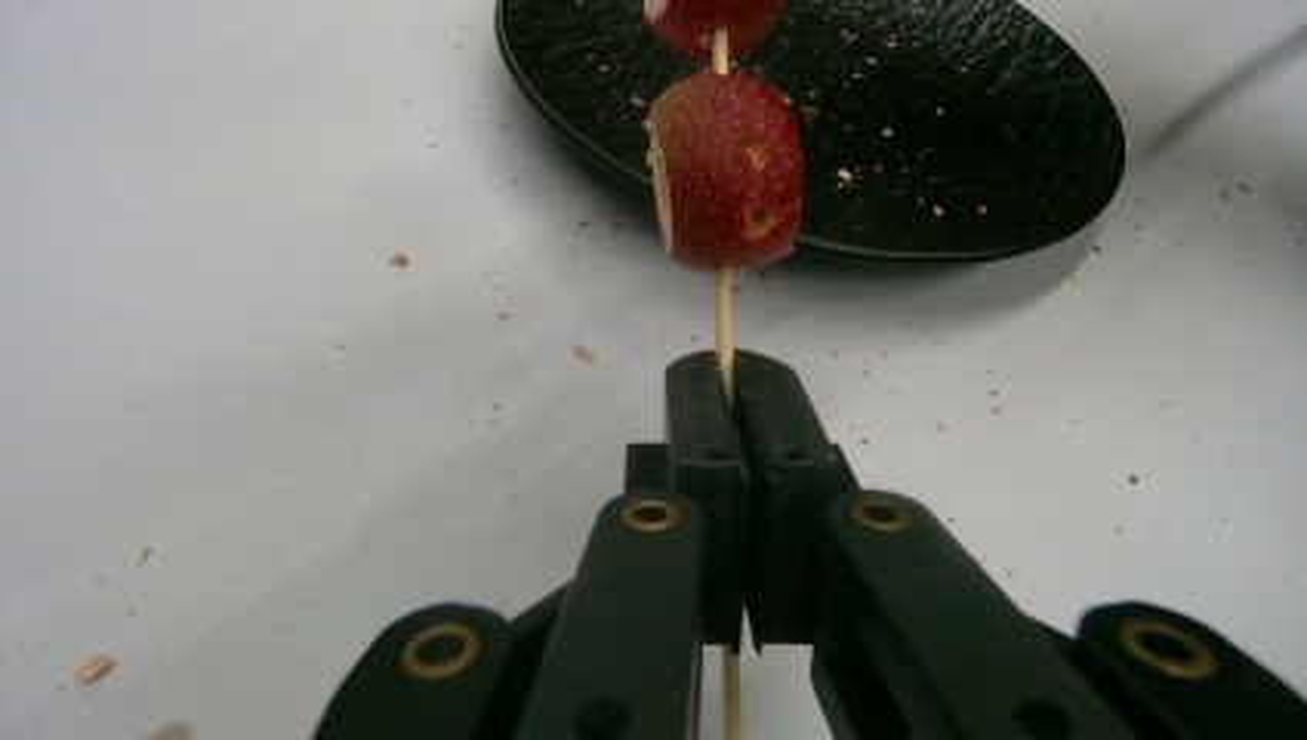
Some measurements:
Q1. Give your best guess for how wide the small fruit @ <722, 131> is. In cm, please.
A1. 2.1 centimetres

Q2. Report the depth value at the small fruit @ <722, 131>. In cm, please.
A2. 9.2 centimetres

